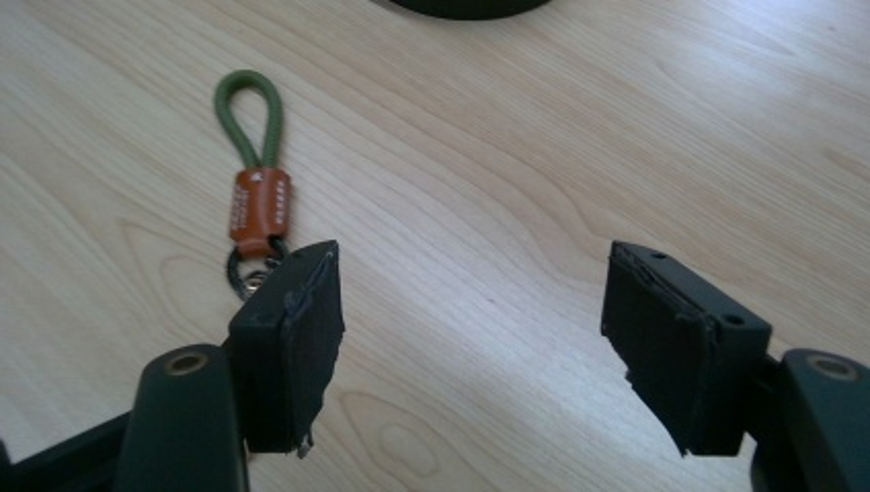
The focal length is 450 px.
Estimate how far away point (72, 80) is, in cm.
23.2
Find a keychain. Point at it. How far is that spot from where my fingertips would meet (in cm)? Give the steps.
Where the fingertips would meet: at (469, 271), depth: about 11.2 cm
Keychain: at (261, 189), depth: about 19.3 cm
Ahead = object depth - fingertip depth = 19.3 - 11.2 = 8.1 cm
Right of the fingertips: about -8.4 cm
Down from the fingertips: about -3.1 cm
Total distance = sqrt(ahead^2 + right^2 + down^2) = sqrt(8.1^2 + (-8.4)^2 + (-3.1)^2) = 12.1 cm
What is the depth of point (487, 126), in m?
0.22
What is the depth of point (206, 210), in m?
0.20
